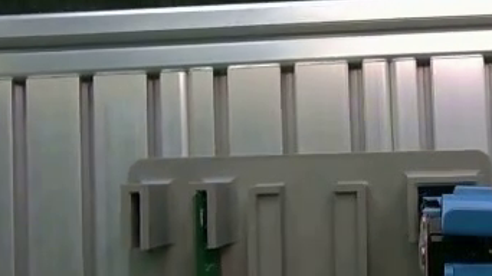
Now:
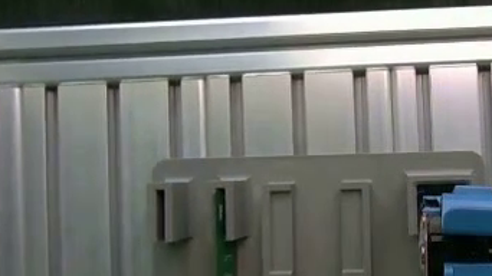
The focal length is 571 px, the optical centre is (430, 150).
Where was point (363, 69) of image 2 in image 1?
[359, 61]
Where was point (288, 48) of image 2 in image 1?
[277, 37]
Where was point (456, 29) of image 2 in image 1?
[461, 17]
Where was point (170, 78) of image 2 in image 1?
[148, 70]
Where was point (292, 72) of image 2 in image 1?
[282, 64]
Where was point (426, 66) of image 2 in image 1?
[428, 58]
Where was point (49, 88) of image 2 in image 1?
[17, 82]
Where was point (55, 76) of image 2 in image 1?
[23, 69]
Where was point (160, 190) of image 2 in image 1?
[134, 192]
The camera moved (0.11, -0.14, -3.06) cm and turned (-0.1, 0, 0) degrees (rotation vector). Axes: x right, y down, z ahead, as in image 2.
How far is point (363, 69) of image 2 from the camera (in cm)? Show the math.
Same point in image 1: (359, 61)
Lens distortion: small
Without the rotation = (359, 61) rotated by (0.1, 0, 0) degrees = (359, 60)
Shift in y = 60 - 69 = -9 px, too small to triangulate
Depth ≈ 36.3 cm
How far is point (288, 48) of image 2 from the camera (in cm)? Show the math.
Same point in image 1: (277, 37)
Lens distortion: small
Without the rotation = (277, 37) rotated by (0.1, 0, 0) degrees = (277, 36)
Shift in y = 36 - 48 = -12 px
Pixels from centre = 36 - 150 = -114 px
Depth = (focal length · move down - pixels from centre · move ahead) / shift = (571 · (-0.14) - (-114) · (-3.06)) / (-12) = (-79.94 - 348.84) / (-12) = -428.78 / (-12) = 35.7 cm
